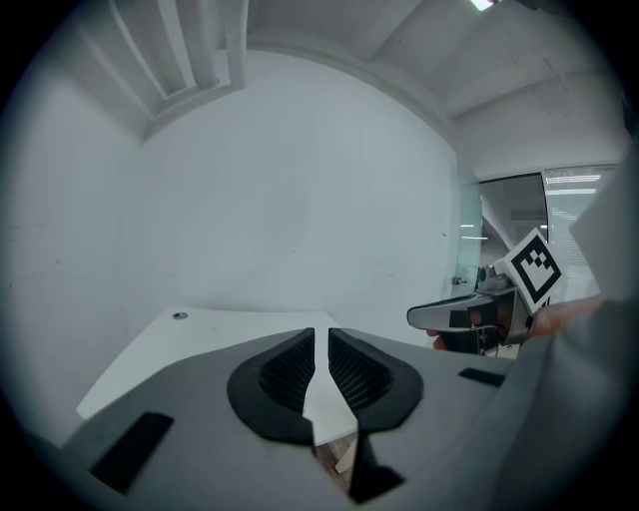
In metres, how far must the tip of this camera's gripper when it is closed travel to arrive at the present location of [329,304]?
0.761

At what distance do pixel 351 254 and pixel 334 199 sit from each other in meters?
0.322

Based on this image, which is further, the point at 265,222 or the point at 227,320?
the point at 265,222

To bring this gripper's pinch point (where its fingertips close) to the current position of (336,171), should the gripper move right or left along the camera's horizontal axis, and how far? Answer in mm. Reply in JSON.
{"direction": "right", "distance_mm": 80}

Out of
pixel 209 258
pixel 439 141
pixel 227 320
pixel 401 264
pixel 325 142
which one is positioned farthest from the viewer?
pixel 439 141

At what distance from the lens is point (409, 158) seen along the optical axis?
37.75 inches

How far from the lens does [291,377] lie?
0.071 metres

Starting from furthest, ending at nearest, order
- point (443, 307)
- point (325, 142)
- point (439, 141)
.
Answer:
point (439, 141)
point (325, 142)
point (443, 307)

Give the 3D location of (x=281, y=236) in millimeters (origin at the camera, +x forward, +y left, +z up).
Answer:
(715, 195, 92)

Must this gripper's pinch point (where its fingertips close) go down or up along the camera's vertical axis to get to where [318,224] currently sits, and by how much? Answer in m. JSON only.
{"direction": "up", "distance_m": 0.213}

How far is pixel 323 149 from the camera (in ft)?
2.428

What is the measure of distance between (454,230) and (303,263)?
1.553 metres

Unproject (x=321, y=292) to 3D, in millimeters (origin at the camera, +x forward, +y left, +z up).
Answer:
(811, -4, -210)

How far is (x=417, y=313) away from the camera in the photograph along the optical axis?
15.4 cm

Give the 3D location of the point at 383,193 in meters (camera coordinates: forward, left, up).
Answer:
(0.893, -0.405, 0.400)

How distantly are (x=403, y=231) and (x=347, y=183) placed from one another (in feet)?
1.704

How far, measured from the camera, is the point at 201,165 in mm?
550

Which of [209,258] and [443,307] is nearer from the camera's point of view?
[443,307]

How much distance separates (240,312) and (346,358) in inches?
27.56

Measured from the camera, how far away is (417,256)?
104.8cm

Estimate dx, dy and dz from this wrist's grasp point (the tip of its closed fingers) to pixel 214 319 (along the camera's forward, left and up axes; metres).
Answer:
(0.400, 0.444, -0.212)

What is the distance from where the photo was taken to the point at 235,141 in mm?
588

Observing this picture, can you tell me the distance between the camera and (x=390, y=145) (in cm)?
89.0

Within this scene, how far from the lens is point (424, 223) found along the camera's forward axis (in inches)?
41.38

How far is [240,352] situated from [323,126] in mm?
1044

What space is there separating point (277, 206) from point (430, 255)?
123.4cm

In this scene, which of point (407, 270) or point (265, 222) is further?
point (407, 270)
